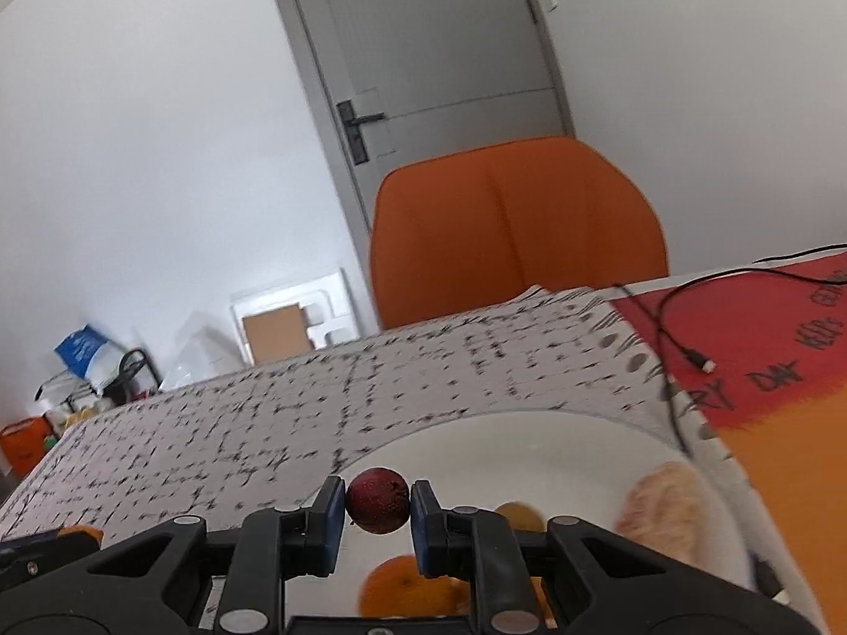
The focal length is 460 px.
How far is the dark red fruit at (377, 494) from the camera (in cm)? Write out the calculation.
Actual size ~ 1.9 cm
Endpoints: (377, 468), (377, 534)
Apparent size = 534 - 468 = 66 px
Distance = focal length * actual size / apparent size = 460 * 1.9 / 66 = 13.2 cm
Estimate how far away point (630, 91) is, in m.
0.924
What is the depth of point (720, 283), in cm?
39.2
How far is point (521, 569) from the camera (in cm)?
7.2
